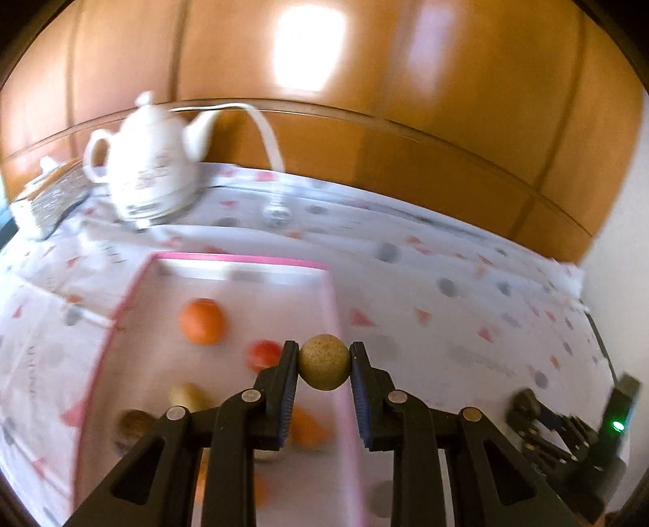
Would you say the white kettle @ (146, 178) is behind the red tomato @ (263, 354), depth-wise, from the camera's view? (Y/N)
Y
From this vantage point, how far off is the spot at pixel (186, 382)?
around 16.1 cm
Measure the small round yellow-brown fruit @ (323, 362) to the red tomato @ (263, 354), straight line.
around 7.8 cm
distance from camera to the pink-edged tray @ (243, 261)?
around 23.6 cm
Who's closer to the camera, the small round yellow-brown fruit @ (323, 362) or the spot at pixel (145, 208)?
the small round yellow-brown fruit @ (323, 362)
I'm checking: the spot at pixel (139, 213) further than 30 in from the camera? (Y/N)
N
